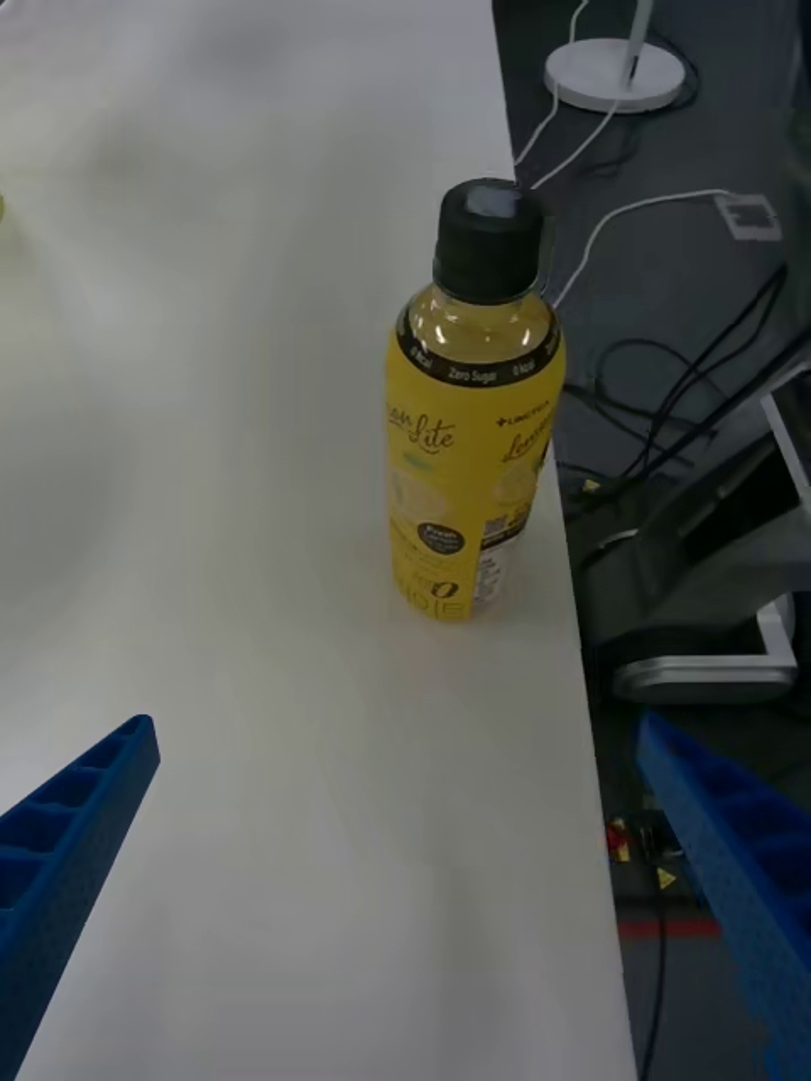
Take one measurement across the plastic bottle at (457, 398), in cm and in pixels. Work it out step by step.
Actual size ≈ 5.8 cm
Endpoints: (387, 396), (556, 402)
Size in pixels = √((556 - 387)² + (402 - 396)²) = 169 px
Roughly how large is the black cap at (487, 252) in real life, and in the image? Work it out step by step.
Actual size ≈ 3.5 cm
Endpoints: (481, 302), (497, 180)
Size in pixels = √((497 - 481)² + (302 - 180)²) = 123 px
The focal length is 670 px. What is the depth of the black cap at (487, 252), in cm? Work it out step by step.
Distance = focal length · actual size / size in pixels = 670 · 3.5 / 123 = 19.1 cm
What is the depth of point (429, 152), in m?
0.60
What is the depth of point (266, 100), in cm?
66.1
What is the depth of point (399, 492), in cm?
27.0
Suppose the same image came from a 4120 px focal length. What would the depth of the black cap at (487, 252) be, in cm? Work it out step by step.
Distance = focal length · actual size / size in pixels = 4120 · 3.5 / 123 = 117.2 cm
